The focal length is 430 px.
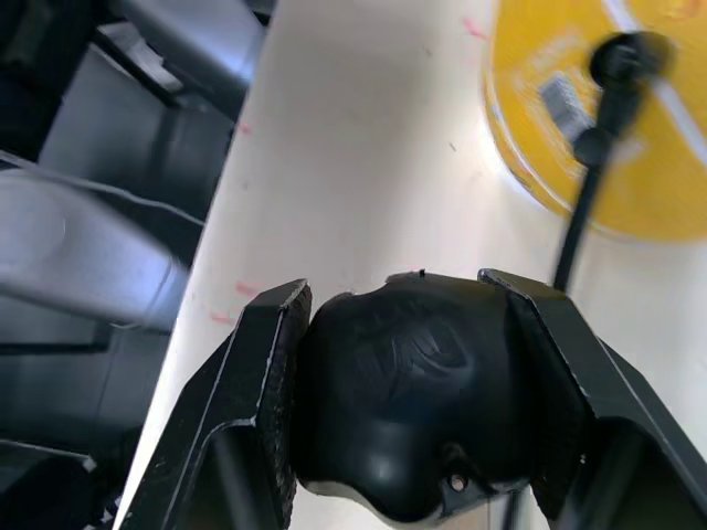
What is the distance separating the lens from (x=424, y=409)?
6.8 cm

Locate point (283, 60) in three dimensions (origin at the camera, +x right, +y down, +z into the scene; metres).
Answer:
(-0.044, -0.124, 0.266)

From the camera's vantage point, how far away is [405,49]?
27.7cm

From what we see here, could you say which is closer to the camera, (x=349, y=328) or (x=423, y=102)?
(x=349, y=328)

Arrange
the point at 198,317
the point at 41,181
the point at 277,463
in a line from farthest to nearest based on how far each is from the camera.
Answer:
the point at 41,181
the point at 198,317
the point at 277,463

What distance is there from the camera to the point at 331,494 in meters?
0.073

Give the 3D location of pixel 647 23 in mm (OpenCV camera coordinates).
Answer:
(100, -81, 146)

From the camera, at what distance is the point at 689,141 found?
15.5cm

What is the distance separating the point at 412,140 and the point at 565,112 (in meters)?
0.104

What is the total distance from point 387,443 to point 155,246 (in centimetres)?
37.5

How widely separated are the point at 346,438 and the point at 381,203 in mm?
204

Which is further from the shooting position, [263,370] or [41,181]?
[41,181]

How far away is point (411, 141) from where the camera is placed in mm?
269

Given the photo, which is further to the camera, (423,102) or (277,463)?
(423,102)

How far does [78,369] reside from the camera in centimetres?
80.6

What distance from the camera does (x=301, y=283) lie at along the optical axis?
0.094 m

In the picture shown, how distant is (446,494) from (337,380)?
24mm

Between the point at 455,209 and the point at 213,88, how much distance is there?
1.048 ft

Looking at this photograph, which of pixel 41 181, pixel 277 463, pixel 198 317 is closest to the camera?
pixel 277 463

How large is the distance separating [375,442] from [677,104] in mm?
162

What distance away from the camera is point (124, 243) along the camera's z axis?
14.20 inches

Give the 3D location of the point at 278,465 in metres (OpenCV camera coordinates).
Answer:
(-0.011, 0.031, 0.065)

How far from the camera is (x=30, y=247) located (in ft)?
0.991
